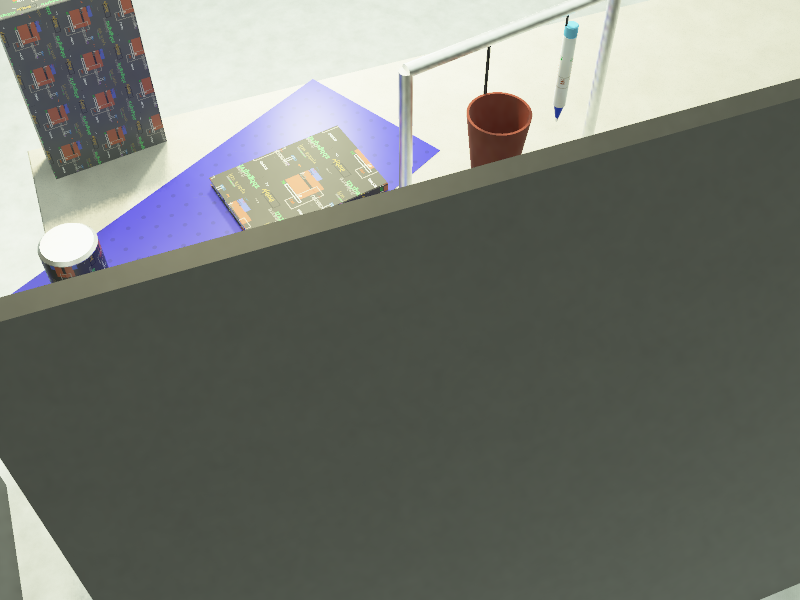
Input: Give the depth of the marker seen at (565, 67) relative to the camera. Answer in m. Answer in JSON.
Output: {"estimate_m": 1.16}
Input: Who is nearer to the camera, the cup seen at (497, 120) or the book seen at (298, 180)? Answer in JSON.
Output: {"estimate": "cup"}
Input: Which lies at the greater depth: point (46, 63) or point (704, 410)? Answer in JSON.
Output: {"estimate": "point (46, 63)"}
Input: How far is point (56, 95) from where the picture was taken? Answer in m. Answer in JSON.
Output: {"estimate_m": 1.33}
Input: What depth does the camera see point (150, 44) at? Answer in m. Answer in JSON.
Output: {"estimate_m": 3.07}
Input: depth check: point (32, 273) beyond point (515, 314)? Answer in JSON.
Output: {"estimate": true}
